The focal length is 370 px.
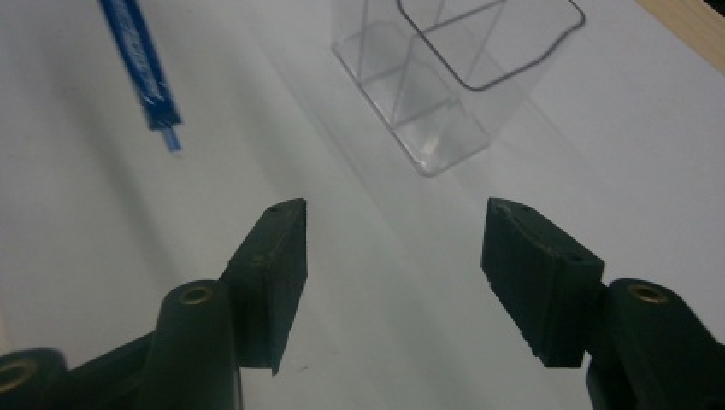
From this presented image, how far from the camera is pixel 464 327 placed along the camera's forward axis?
0.682 feet

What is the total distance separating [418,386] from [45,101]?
291 millimetres

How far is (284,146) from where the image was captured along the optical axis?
24.0 cm

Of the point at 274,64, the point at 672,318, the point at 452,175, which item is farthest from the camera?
the point at 274,64

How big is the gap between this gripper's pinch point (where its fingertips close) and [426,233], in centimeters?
11.9

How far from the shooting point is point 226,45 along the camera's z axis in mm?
268

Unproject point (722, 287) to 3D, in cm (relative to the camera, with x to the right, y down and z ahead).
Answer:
(22.0, 5.1, 22.6)

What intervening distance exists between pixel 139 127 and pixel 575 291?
0.258 metres

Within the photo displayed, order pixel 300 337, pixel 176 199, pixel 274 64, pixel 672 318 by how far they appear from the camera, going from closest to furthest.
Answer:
pixel 672 318 < pixel 300 337 < pixel 176 199 < pixel 274 64

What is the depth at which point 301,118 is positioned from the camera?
0.249 meters

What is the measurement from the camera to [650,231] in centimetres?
23.6

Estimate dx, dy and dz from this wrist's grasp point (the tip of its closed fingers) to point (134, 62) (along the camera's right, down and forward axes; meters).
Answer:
(-0.088, -0.056, 0.016)

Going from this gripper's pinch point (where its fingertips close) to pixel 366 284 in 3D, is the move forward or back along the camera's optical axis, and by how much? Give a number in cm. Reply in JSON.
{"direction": "forward", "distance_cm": 10.0}

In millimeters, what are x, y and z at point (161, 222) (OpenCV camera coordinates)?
(-117, 11, 216)

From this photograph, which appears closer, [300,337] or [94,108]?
[300,337]

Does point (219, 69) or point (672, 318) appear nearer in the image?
point (672, 318)

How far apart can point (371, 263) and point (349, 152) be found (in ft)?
0.243

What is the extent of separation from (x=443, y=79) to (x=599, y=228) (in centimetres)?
15.2

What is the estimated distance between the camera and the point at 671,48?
11.53 inches

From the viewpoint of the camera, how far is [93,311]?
19.6 cm

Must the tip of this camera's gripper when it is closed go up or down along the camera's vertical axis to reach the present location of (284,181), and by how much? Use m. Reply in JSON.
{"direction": "up", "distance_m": 0.021}

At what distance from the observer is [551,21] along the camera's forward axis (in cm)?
17.1

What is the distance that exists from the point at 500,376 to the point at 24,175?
0.982 ft

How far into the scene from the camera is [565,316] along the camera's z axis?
71 mm

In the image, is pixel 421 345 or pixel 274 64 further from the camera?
pixel 274 64

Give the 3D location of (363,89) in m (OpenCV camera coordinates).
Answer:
(0.001, -0.080, 0.259)

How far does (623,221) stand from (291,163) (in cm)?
21.6
